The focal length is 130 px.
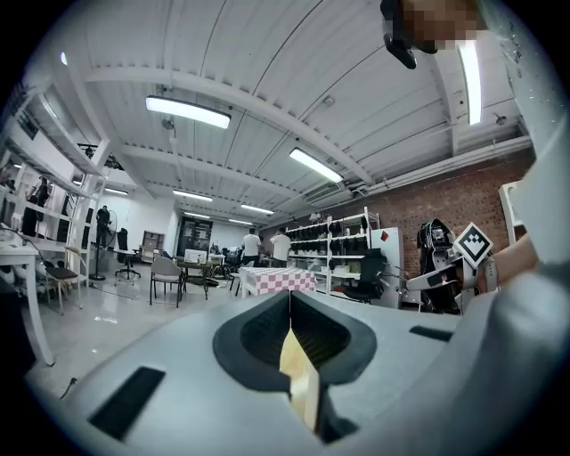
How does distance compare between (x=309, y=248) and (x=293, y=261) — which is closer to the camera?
(x=309, y=248)

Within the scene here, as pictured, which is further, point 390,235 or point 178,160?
point 178,160

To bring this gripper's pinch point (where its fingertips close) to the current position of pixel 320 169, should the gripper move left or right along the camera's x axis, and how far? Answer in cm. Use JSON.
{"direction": "right", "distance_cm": 57.2}

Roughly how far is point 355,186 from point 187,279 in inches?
171.16

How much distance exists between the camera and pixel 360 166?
8.398 ft

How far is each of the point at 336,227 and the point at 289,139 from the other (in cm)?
212.5

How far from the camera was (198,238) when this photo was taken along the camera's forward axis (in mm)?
4502

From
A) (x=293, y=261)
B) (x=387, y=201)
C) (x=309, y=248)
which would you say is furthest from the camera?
(x=293, y=261)

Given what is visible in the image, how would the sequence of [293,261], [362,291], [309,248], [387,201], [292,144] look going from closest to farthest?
[362,291] → [292,144] → [387,201] → [309,248] → [293,261]

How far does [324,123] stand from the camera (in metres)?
1.72

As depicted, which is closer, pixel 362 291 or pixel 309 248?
pixel 362 291

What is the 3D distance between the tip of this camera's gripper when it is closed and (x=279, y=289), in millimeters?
1436

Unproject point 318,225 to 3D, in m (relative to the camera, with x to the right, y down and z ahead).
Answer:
(0.826, -0.002, 3.575)

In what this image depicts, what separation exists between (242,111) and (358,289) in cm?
327.1

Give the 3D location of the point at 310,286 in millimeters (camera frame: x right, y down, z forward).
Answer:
(294, 791, 1654)

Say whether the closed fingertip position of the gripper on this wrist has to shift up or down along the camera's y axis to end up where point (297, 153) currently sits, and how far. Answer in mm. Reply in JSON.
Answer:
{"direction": "up", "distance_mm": 1174}

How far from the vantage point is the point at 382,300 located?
1913 mm

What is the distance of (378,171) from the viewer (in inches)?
104.62

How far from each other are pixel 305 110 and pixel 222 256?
190.63 inches

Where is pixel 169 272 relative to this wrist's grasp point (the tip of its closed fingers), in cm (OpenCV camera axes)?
(-175.5, 64.6, 144.1)

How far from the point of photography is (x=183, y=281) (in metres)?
2.26

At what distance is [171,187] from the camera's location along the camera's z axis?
12.027 feet

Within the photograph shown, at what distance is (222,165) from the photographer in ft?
9.38

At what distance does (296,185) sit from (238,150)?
183.9cm

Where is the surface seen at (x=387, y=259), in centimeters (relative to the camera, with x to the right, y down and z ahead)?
(175.9, 59.6, 201.4)

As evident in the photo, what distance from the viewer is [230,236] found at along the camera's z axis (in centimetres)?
491.0

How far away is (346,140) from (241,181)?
2.57 meters
